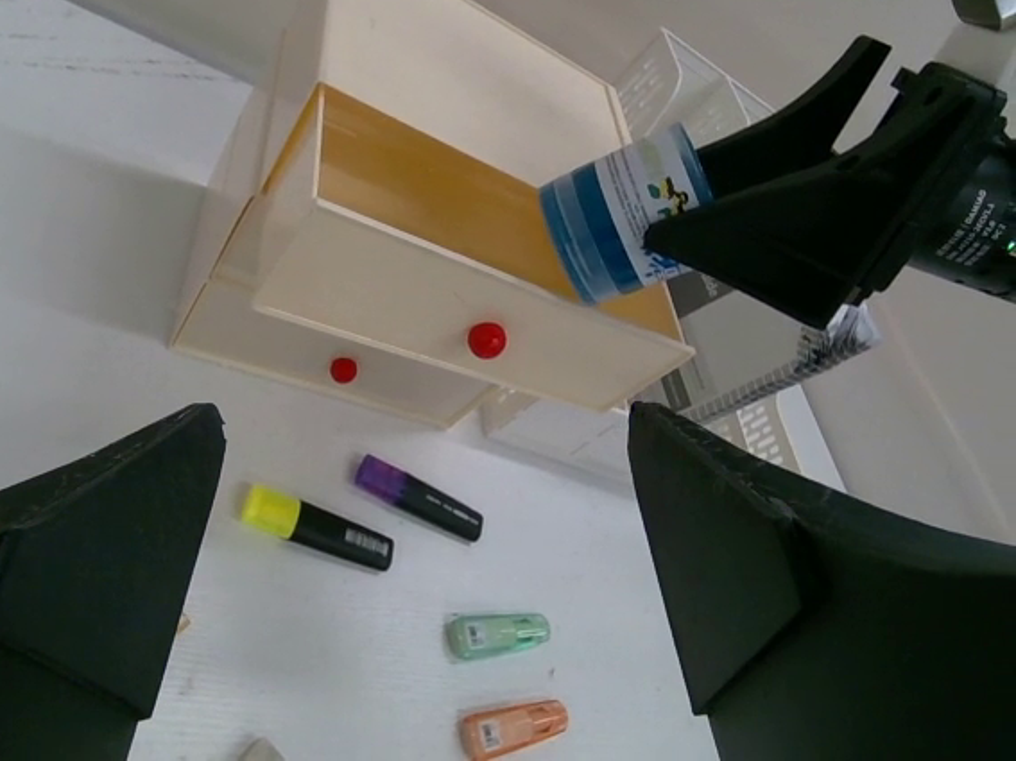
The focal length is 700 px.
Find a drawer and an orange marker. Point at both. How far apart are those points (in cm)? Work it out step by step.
Drawer: at (230, 332), depth ~ 46.2 cm
Orange marker: at (500, 733), depth ~ 44.3 cm
Gap in the image plane ~ 31.1 cm
Depth gap = 46.2 - 44.3 = 1.9 cm
Total distance = sqrt(gap in the image plane**2 + depth gap**2) = sqrt(31.1**2 + 1.9**2) = 31.2 cm
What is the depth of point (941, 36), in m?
0.710
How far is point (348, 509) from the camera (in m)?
0.486
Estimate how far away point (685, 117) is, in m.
0.632
